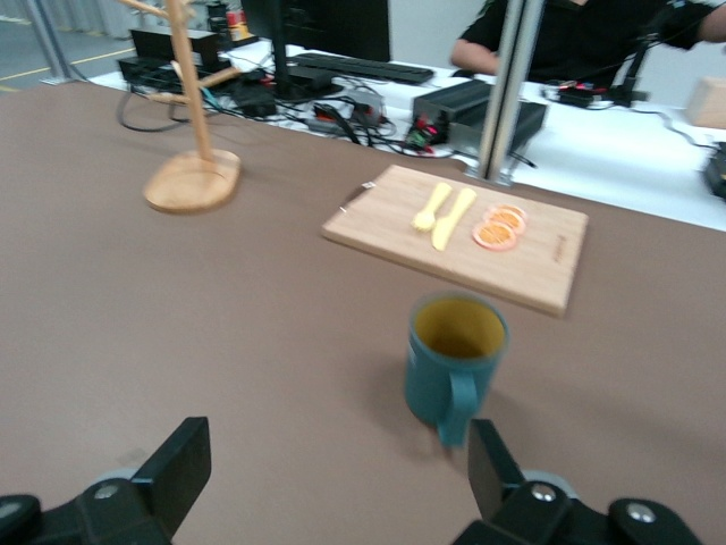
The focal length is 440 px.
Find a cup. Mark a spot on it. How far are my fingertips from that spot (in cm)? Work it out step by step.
Where the fingertips would meet: at (338, 443), depth ≈ 16.4 cm
Cup: at (457, 332), depth ≈ 39.8 cm
Ahead = object depth - fingertip depth = 39.8 - 16.4 = 23.4 cm
Right of the fingertips ≈ 9.3 cm
Down from the fingertips ≈ -1.3 cm
Distance = √(ahead² + right² + down²) = √(23.4² + 9.3² + (-1.3)²) = 25.2 cm
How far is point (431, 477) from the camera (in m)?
0.363
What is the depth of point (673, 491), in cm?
35.8
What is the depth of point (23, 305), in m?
0.507
